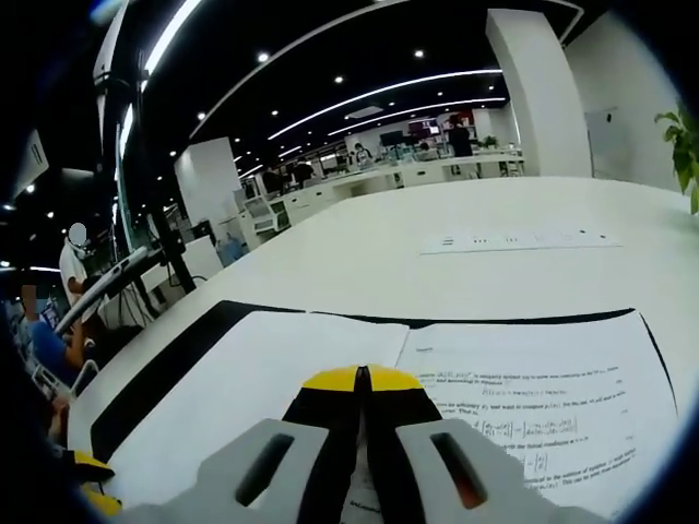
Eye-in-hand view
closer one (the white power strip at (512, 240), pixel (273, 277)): the white power strip at (512, 240)
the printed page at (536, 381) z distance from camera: 7.9 cm
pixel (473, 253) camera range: 23.4 cm
